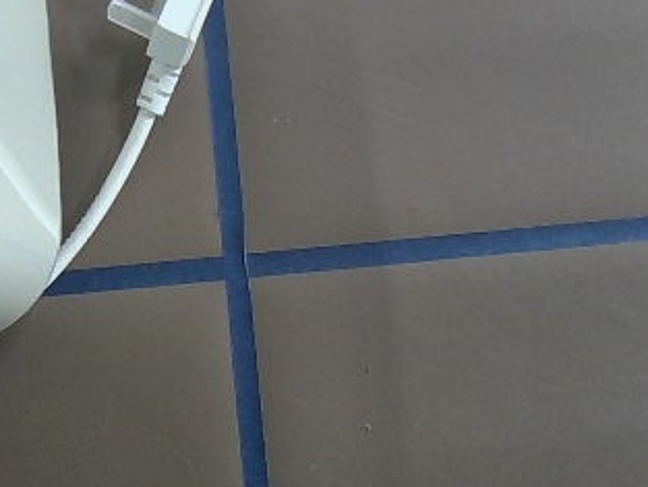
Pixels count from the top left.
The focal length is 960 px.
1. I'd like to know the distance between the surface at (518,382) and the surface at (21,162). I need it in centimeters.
21.1 cm
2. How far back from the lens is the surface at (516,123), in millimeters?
402 mm
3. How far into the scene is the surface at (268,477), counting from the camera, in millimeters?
383 mm
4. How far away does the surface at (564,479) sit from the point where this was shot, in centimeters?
38.9 cm
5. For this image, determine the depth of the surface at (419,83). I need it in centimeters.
40.1 cm
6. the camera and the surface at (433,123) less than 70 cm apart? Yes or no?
yes
